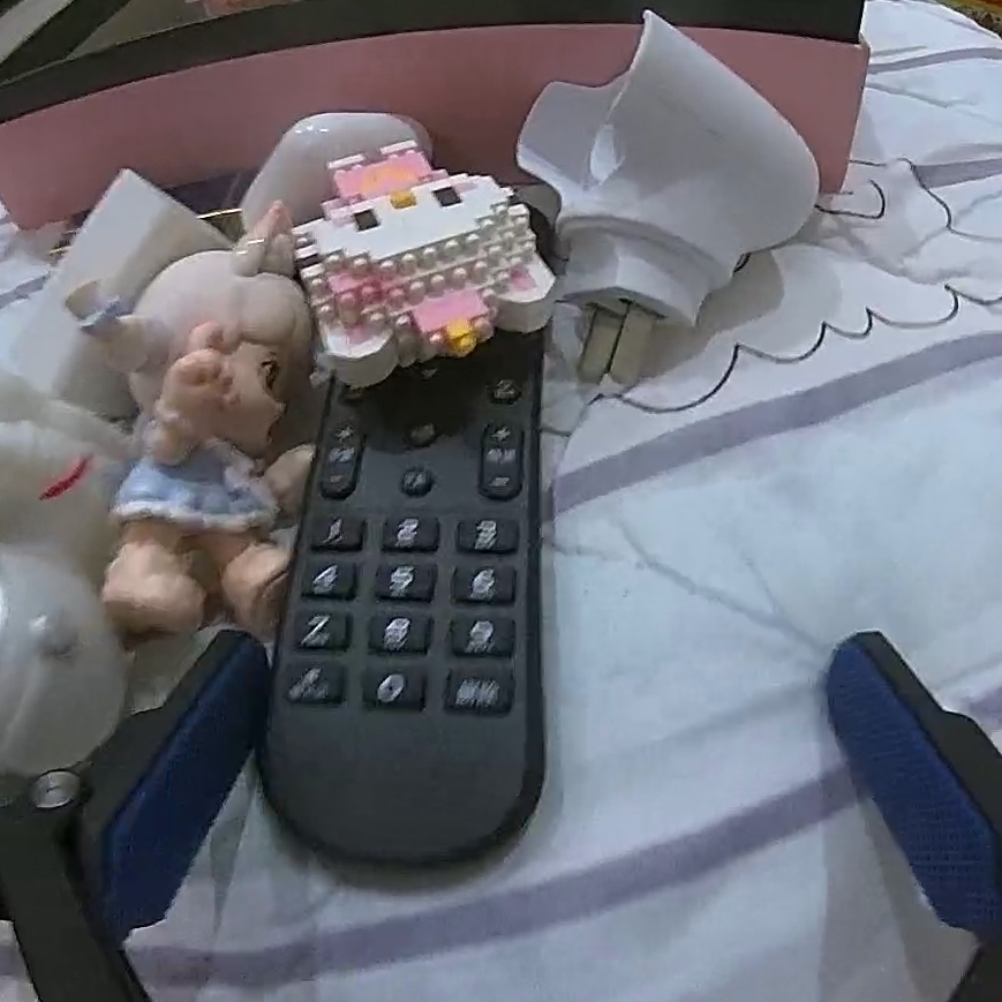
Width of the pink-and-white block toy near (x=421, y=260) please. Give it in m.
~0.043 metres
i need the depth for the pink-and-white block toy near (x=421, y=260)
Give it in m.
~0.117 metres
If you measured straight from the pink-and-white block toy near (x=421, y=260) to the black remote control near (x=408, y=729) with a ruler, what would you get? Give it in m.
~0.076 metres
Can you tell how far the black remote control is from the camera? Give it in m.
~0.098 metres
